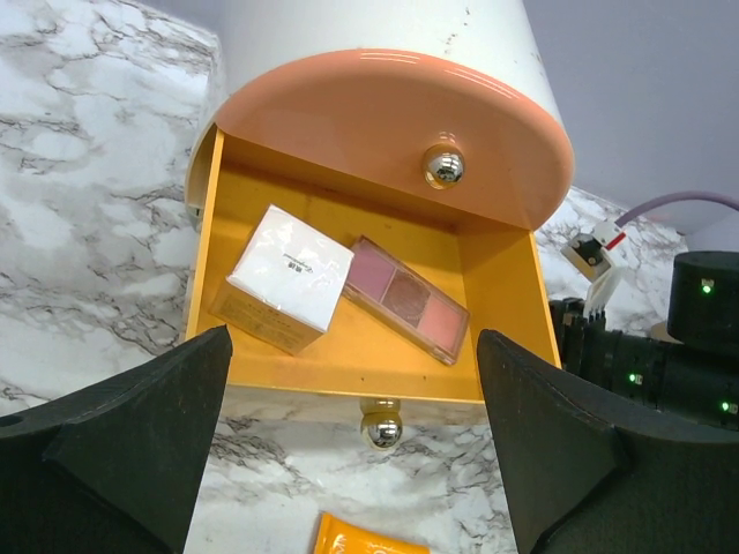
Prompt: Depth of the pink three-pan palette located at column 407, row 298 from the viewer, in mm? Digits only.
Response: 322

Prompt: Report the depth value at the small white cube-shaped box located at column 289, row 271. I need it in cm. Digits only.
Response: 24.0

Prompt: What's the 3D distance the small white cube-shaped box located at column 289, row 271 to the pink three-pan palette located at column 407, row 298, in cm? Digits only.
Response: 10.8

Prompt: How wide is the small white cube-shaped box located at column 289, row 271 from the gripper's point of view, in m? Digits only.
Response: 0.055

